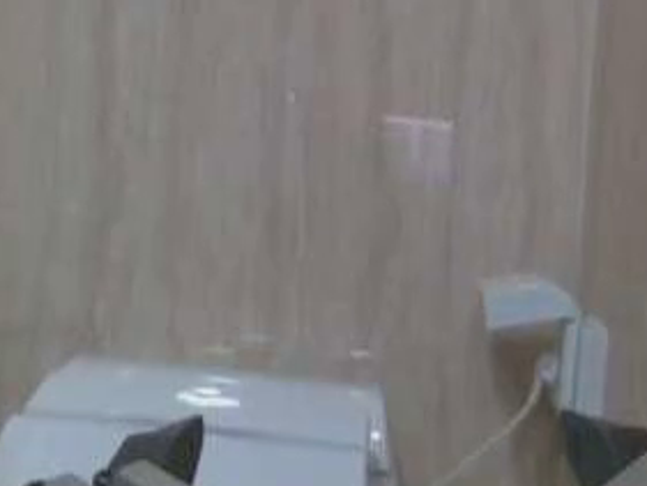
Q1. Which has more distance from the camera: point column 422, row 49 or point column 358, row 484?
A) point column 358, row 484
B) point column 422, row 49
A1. B

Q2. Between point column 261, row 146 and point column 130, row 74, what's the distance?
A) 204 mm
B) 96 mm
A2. A

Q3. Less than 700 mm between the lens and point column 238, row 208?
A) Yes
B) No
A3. B

